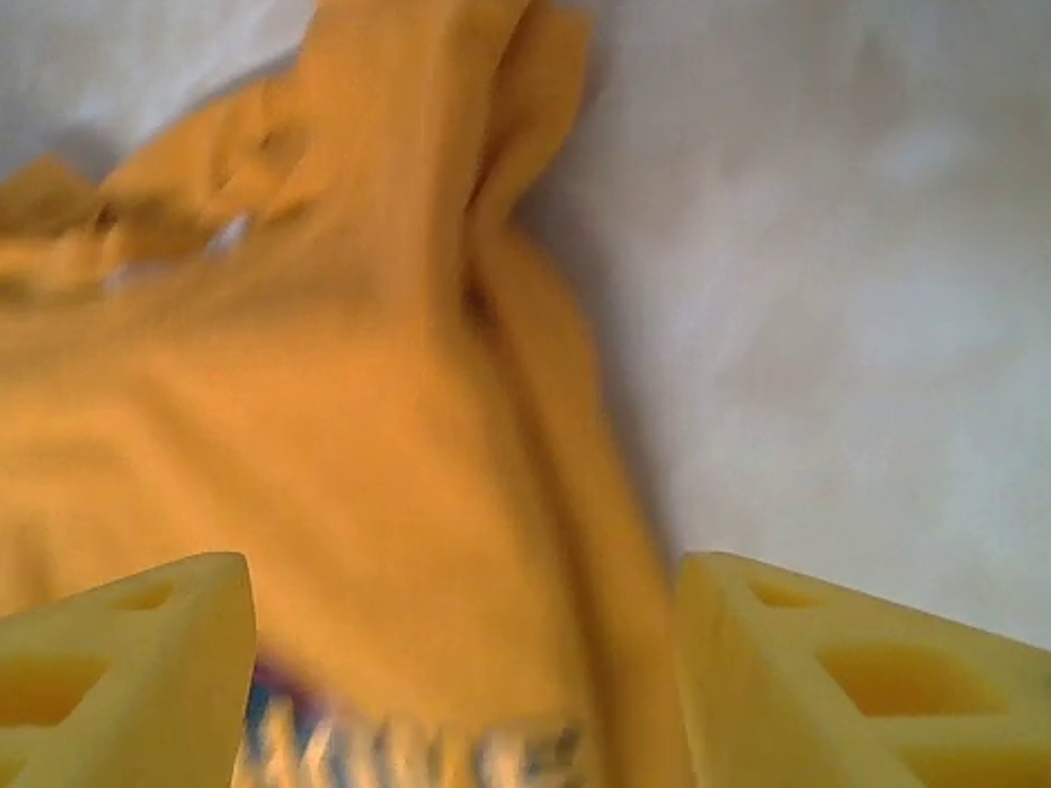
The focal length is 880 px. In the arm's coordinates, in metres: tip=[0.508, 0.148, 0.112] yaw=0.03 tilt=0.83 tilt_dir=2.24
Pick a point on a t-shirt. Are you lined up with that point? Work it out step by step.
T-shirt: pixel (87, 388)
Where the gripper would land if lowered straight down: (731, 516)
Error right in the picture ≈ -0.141 m
Error up in the picture ≈ 0.027 m
Picture right, in the arm's axes = (cos(yaw), sin(yaw)) = (cos(0.03), sin(0.03)) = (1.000, 0.030)
Picture up, in the arm's axes = (-sin(yaw), cos(yaw)) = (-0.030, 1.000)
Move = error right × picture right + error up × picture up = -0.141 × (1.000, 0.030) + 0.027 × (-0.030, 1.000) = (-0.142, 0.023) m
Target = tip + move = (0.508, 0.148) + (-0.142, 0.023) = (0.366, 0.171) m
Distance to move = √((-0.142)² + 0.023²) = 0.144 m
Lined up (within 0.02 m)? 0.144 ≥ 0.02, so no
